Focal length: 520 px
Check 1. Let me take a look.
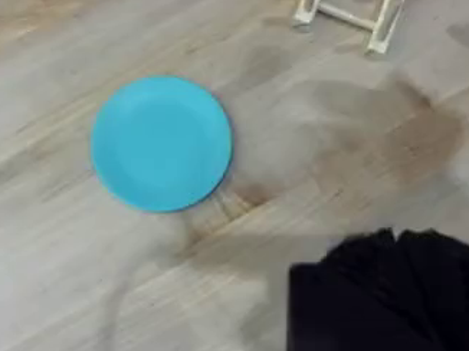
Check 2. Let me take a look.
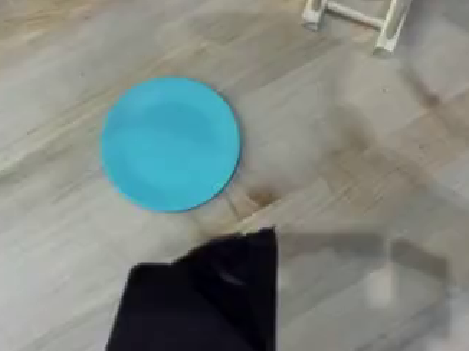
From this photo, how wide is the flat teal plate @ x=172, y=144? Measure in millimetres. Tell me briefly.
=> Looks like 117 mm.
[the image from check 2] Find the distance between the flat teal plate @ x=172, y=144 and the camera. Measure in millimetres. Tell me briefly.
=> 437 mm from the camera.
